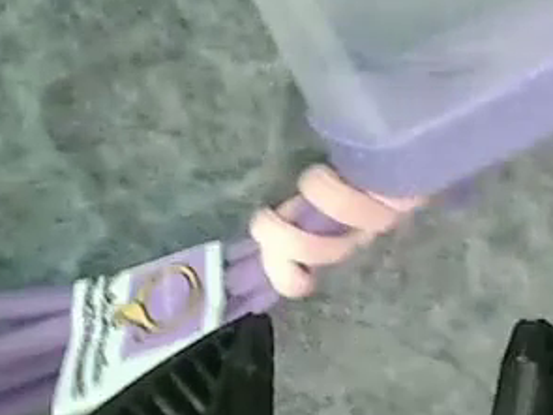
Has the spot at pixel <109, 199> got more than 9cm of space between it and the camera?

yes

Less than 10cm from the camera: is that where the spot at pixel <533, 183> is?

no

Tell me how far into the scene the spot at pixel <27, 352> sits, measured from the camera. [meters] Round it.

0.16m

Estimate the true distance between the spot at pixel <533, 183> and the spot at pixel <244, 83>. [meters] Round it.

0.05m

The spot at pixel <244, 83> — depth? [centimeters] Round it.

14cm

